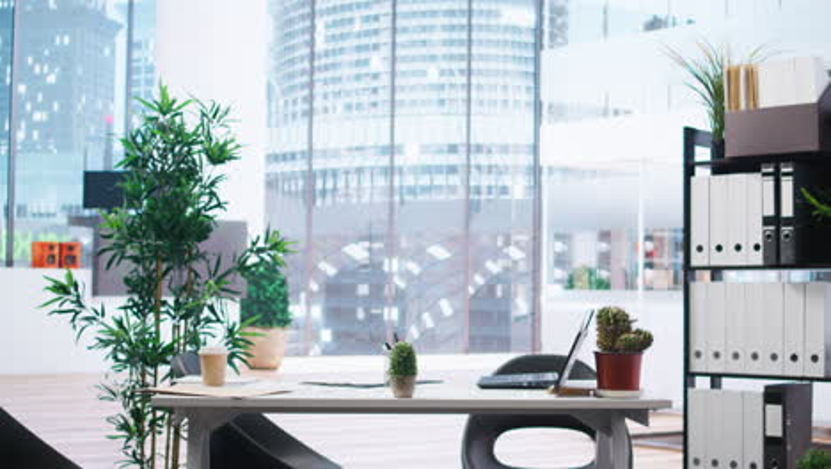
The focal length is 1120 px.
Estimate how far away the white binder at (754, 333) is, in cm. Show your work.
Endpoints: (754, 282), (754, 374)
Physical size ≈ 34.3 cm
Apparent size = 374 - 282 = 92 px
Distance from the camera = focal length · physical size / apparent size = 1120 · 34.3 / 92 = 417.6 cm
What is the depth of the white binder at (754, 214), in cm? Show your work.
Endpoints: (753, 174), (753, 265)
Physical size ≈ 33.7 cm
Apparent size = 265 - 174 = 91 px
Distance from the camera = focal length · physical size / apparent size = 1120 · 33.7 / 91 = 414.8 cm
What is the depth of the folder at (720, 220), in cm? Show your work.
Endpoints: (718, 175), (718, 265)
Physical size ≈ 34.4 cm
Apparent size = 265 - 175 = 90 px
Distance from the camera = focal length · physical size / apparent size = 1120 · 34.4 / 90 = 428.1 cm
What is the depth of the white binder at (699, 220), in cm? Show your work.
Endpoints: (700, 175), (699, 266)
Physical size ≈ 35.0 cm
Apparent size = √((700 - 699)² + (266 - 175)²) = 91 px
Distance from the camera = focal length · physical size / apparent size = 1120 · 35.0 / 91 = 430.8 cm
